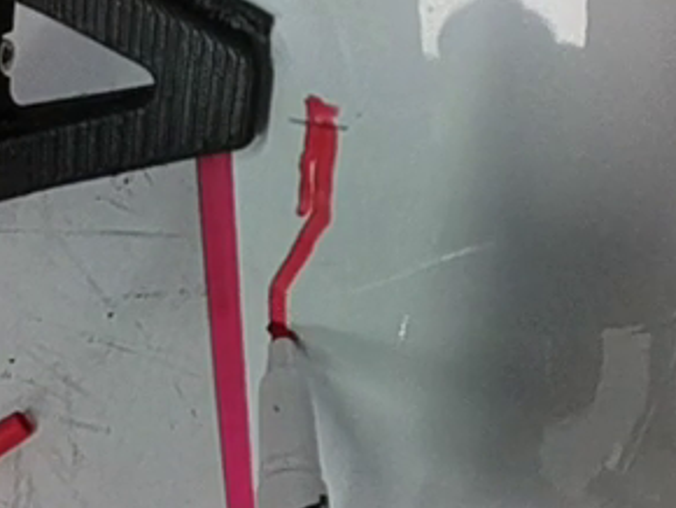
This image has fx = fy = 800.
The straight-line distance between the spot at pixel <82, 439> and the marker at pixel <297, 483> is 0.211 meters.
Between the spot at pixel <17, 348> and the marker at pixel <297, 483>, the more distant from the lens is the spot at pixel <17, 348>.
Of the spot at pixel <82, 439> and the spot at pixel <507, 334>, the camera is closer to the spot at pixel <507, 334>.
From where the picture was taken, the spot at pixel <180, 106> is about 0.112 meters away.
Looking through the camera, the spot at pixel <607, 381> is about 0.117 meters away.
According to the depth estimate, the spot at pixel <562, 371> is 0.119 meters from the camera.
